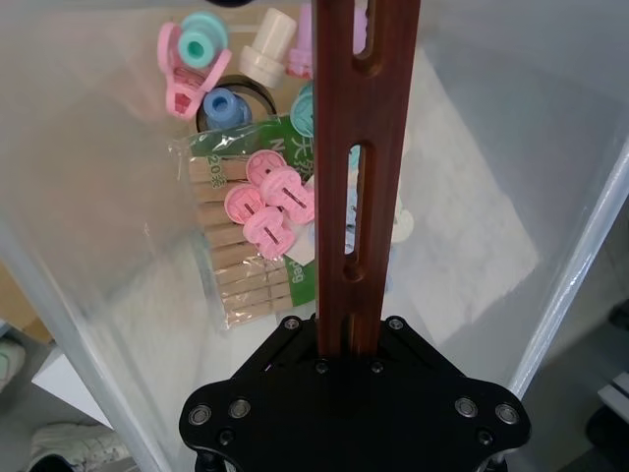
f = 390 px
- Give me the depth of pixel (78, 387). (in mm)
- 398 mm or so.
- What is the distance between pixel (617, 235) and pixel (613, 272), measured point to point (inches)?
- 5.6 in
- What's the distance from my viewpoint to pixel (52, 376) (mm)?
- About 390 mm from the camera.
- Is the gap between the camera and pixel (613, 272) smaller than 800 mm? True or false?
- false
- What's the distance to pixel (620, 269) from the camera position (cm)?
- Approximately 123.7 cm.
